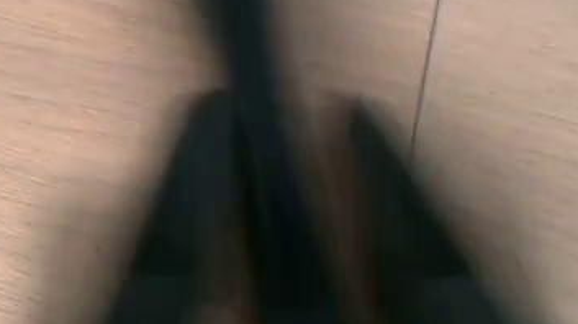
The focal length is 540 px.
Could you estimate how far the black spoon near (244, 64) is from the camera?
0.130 m
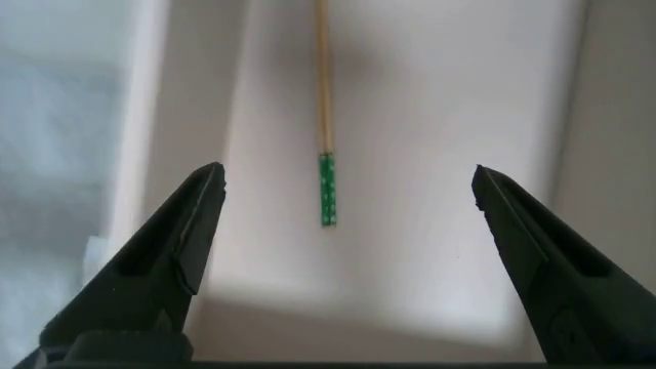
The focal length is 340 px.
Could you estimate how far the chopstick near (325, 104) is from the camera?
0.330 m
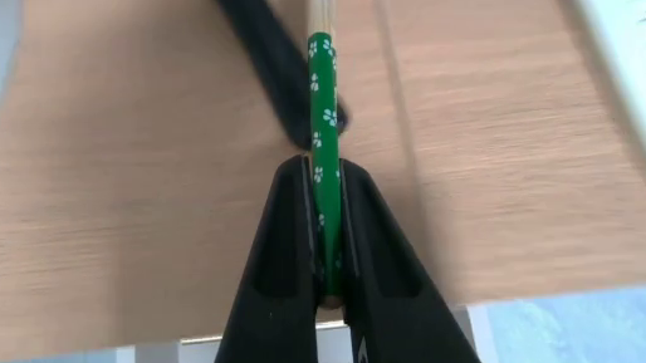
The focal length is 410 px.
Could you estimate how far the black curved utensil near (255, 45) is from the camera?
0.160 m
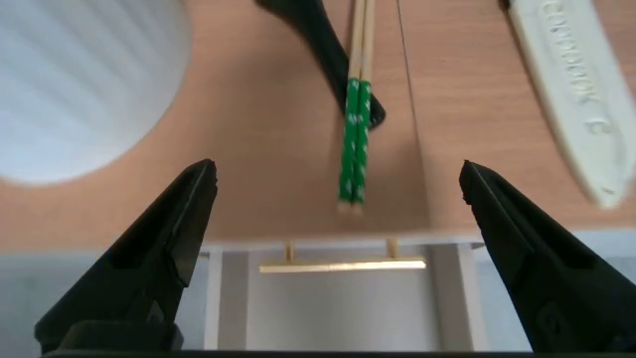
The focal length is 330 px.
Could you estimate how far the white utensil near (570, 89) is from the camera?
0.192 m
